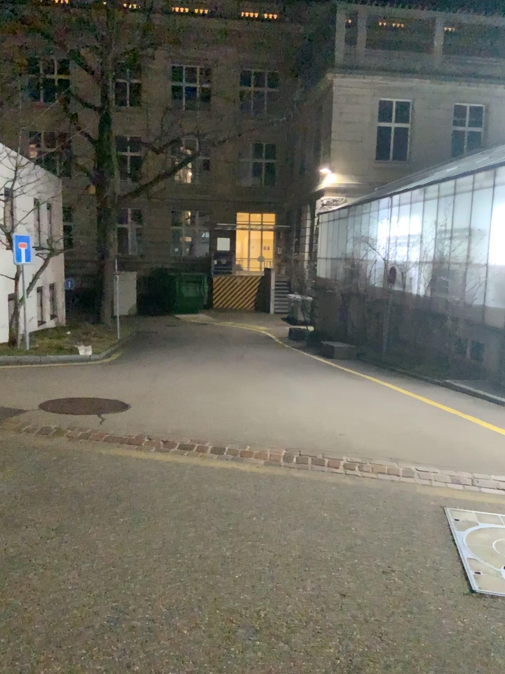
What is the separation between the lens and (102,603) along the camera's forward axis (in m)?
2.71

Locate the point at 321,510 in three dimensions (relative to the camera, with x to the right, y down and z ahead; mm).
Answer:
(484, 1261, 3902)

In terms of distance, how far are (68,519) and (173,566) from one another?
2.86ft

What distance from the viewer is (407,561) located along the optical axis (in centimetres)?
328

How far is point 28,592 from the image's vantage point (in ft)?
9.04

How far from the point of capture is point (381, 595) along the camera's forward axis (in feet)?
9.59

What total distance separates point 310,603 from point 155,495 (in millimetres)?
1536

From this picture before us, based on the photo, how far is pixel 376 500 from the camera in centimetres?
412

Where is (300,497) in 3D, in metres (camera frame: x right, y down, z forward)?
(0.36, 1.23, 4.11)

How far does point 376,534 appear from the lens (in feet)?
11.8

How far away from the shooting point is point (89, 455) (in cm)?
466

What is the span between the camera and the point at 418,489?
4340 millimetres

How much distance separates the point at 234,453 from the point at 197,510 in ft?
3.77

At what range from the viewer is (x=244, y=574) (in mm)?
3045

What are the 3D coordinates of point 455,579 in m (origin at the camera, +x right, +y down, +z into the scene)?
(1.13, 1.39, 3.12)
